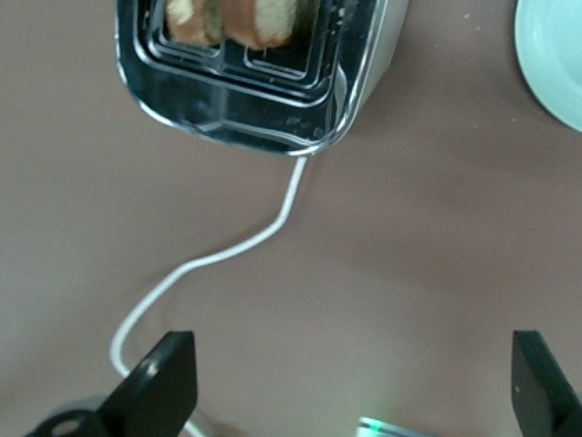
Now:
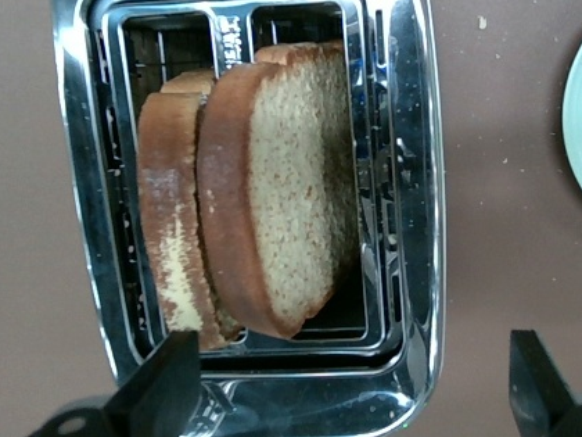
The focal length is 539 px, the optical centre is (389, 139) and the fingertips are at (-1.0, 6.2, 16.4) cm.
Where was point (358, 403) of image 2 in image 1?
[285, 124]
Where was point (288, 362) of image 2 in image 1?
[244, 81]
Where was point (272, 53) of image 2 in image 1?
out of view
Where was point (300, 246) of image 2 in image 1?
out of view
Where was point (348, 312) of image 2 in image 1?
[297, 59]
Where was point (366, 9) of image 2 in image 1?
out of view
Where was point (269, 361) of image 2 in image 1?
[232, 75]
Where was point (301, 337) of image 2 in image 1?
[259, 65]
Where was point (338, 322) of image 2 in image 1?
[287, 65]
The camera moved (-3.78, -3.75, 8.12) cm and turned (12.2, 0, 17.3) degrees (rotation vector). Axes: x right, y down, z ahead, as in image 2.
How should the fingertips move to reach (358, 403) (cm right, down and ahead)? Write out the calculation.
Same point in image 1: (285, 124)
Lens distortion: small
Corrected for the turn = (285, 124) rotated by (-12.2, 0, -17.3) degrees = (300, 271)
Parallax in y = 271 - 403 = -132 px
Pixels from centre = 271 - 139 = 132 px
Depth = (focal length × move down - pixels from centre × move ahead) / parallax = (539 × (-3.75) - 132 × 8.12) / (-132) = (-2021.25 - 1071.84) / (-132) = -3093.09 / (-132) = 23.4 cm
Right of the camera = (x - centre x) × depth / focal length = (358 - 389) × 23.4 / 539 = -1.3 cm
Down from the camera = (y - centre y) × depth / focal length = (403 - 139) × 23.4 / 539 = 11.5 cm
From the fingertips = (right, down, depth) - fingertips = (-1.3, 11.5, 23.4) - (-1.0, 6.2, 16.4) = (-0.3, 5.3, 7.0) cm
Would the fingertips close on that exact spot? no
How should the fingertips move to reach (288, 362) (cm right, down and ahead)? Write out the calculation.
Same point in image 1: (244, 81)
Lens distortion: small
Corrected for the turn = (244, 81) rotated by (-12.2, 0, -17.3) degrees = (249, 241)
Parallax in y = 241 - 362 = -121 px
Pixels from centre = 241 - 139 = 102 px
Depth = (focal length × move down - pixels from centre × move ahead) / parallax = (539 × (-3.75) - 102 × 8.12) / (-121) = (-2021.25 - 828.24) / (-121) = -2849.49 / (-121) = 23.5 cm
Right of the camera = (x - centre x) × depth / focal length = (288 - 389) × 23.5 / 539 = -4.4 cm
Down from the camera = (y - centre y) × depth / focal length = (362 - 139) × 23.5 / 539 = 9.7 cm
From the fingertips = (right, down, depth) - fingertips = (-4.4, 9.7, 23.5) - (-1.0, 6.2, 16.4) = (-3.4, 3.5, 7.1) cm
Would the fingertips close on that exact spot? no
